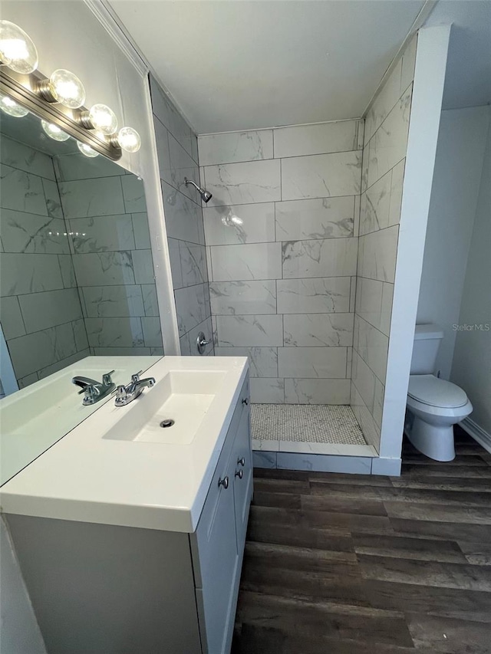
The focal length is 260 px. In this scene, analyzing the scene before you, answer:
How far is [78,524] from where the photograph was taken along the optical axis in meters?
0.61

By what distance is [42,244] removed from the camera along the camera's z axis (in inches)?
30.8

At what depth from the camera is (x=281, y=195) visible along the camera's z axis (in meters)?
2.10

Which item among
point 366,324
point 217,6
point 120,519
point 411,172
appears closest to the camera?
point 120,519

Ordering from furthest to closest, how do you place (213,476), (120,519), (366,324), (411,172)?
1. (366,324)
2. (411,172)
3. (213,476)
4. (120,519)

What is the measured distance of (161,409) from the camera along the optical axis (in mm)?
1135

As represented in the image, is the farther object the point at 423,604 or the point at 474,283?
the point at 474,283

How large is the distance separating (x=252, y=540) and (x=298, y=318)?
1577mm

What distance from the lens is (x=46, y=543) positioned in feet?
2.10

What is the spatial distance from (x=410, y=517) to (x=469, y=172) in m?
2.41

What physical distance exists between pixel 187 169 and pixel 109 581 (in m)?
2.13

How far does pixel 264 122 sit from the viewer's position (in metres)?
1.91

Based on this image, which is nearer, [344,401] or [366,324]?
[366,324]

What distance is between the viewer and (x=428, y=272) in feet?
7.09

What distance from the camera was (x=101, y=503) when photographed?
1.87 feet

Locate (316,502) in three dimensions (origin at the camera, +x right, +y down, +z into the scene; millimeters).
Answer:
(425, 1052, 1571)

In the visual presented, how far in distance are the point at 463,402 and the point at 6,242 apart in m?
2.44

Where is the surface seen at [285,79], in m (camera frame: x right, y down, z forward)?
(0.23, -1.39, 1.47)

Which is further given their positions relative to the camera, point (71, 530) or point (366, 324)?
point (366, 324)

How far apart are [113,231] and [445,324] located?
256 cm

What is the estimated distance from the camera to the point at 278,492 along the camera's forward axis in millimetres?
1652

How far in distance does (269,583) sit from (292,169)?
8.36 ft

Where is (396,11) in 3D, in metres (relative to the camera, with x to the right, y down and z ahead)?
(0.62, -1.30, 1.08)
